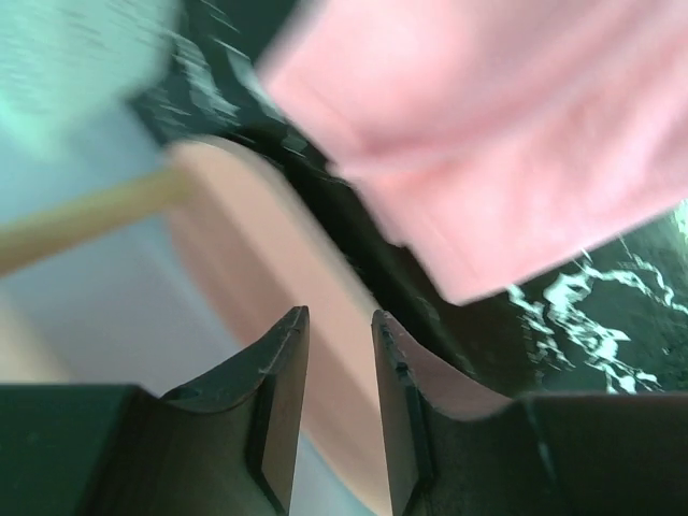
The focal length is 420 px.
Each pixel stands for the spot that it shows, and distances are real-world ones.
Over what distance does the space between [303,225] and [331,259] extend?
29 mm

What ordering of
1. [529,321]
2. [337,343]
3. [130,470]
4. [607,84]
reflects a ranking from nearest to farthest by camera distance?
[130,470]
[607,84]
[529,321]
[337,343]

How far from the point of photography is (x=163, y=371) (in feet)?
1.203

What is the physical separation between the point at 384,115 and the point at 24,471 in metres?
0.214

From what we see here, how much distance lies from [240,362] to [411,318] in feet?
0.694

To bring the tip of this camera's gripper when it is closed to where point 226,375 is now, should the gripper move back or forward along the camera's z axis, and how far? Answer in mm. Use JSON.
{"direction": "back", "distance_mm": 67}

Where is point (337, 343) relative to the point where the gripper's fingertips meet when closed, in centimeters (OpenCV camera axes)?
(-0.4, 4.0, 15.5)

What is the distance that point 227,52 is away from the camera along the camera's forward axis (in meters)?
0.276

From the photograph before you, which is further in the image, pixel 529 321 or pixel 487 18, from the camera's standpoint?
pixel 529 321

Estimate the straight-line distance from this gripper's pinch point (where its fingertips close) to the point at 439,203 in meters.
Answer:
0.100

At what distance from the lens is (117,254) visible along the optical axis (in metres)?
0.378

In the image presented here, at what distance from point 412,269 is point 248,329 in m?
0.179

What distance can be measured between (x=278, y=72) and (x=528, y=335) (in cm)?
20.2

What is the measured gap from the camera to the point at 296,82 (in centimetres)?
22.2

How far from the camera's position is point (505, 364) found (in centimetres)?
25.8

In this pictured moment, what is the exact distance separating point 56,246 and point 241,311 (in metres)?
0.150

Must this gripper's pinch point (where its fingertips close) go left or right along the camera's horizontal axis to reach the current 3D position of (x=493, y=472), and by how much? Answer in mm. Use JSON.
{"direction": "right", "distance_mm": 16}

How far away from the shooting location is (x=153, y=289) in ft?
1.264

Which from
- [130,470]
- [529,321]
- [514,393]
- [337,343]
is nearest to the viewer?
[130,470]

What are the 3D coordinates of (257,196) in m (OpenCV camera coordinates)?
(-0.059, -0.044, 0.280)

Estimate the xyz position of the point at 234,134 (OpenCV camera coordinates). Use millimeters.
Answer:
(-82, -94, 310)

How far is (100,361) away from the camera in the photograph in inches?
13.56

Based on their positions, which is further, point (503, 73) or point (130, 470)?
point (503, 73)

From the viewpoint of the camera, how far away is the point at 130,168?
39.1 centimetres

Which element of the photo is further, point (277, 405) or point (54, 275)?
point (54, 275)

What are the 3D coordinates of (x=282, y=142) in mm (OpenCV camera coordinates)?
(-43, -81, 284)

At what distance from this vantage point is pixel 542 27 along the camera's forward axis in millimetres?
160
